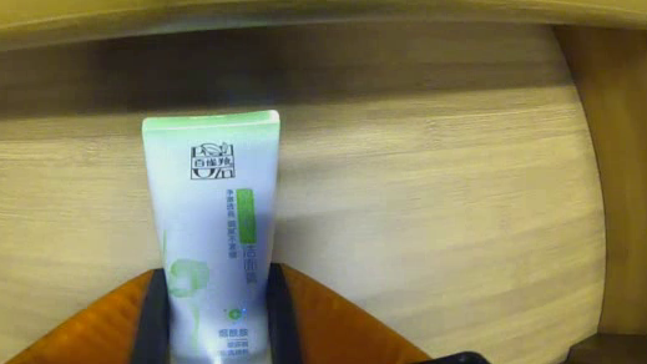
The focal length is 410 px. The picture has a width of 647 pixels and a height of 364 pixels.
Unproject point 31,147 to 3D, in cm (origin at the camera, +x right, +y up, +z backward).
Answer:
(-17.2, 1.8, -19.8)

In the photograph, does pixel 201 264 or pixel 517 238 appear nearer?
pixel 201 264

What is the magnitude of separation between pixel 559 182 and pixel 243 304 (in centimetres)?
22.6

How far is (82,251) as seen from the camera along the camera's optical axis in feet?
0.640

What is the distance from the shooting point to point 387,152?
0.238 m

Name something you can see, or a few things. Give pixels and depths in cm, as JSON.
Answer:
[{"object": "open drawer", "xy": [407, 212], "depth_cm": 23.3}, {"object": "tube", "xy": [213, 237], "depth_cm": 12.2}]

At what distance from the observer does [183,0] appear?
96 millimetres

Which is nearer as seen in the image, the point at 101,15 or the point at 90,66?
the point at 101,15

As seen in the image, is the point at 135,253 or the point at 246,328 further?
the point at 135,253

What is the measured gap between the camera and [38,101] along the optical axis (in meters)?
0.204

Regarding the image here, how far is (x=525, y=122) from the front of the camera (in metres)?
0.256

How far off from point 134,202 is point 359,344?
16.0 cm

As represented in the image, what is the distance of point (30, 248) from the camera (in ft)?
0.614

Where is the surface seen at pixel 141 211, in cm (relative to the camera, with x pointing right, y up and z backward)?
(-9.7, -2.1, -20.7)

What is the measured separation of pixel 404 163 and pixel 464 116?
0.186 feet

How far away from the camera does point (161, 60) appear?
0.735 feet

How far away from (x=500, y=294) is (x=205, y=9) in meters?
0.238

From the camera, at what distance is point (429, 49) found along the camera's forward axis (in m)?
0.257
